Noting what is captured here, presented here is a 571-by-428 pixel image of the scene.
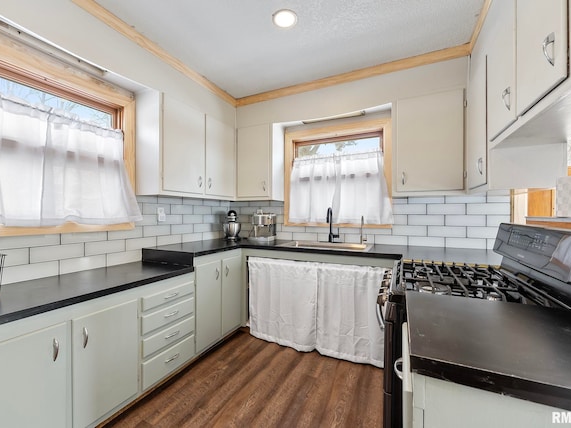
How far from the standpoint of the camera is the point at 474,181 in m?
1.83

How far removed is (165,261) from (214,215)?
105 cm

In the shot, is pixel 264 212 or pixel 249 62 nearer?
pixel 249 62

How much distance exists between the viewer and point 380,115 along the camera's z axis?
260 centimetres

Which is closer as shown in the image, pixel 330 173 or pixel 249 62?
pixel 249 62

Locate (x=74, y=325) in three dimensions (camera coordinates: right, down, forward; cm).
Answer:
(-104, 55, 129)

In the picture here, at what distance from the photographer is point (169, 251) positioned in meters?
2.10

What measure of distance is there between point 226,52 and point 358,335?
8.31 ft

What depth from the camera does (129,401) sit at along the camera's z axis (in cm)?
156

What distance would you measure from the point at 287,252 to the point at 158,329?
3.85ft

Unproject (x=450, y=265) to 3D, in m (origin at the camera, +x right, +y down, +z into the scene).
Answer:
(0.96, 0.30, 1.57)

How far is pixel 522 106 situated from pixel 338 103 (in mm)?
1626

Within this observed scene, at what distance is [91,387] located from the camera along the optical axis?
136 cm

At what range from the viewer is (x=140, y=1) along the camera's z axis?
1.62m

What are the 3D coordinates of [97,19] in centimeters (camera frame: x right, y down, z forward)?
(-120, -124, 166)

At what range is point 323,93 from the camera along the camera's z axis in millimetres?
2606

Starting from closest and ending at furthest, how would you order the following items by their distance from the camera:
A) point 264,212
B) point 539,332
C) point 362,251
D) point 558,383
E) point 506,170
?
point 558,383
point 539,332
point 506,170
point 362,251
point 264,212

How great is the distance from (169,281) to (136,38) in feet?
5.78

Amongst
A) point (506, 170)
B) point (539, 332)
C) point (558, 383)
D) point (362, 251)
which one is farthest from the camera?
point (362, 251)

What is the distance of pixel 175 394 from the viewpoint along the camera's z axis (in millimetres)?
1757

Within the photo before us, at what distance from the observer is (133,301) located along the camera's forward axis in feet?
5.18

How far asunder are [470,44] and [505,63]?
982mm
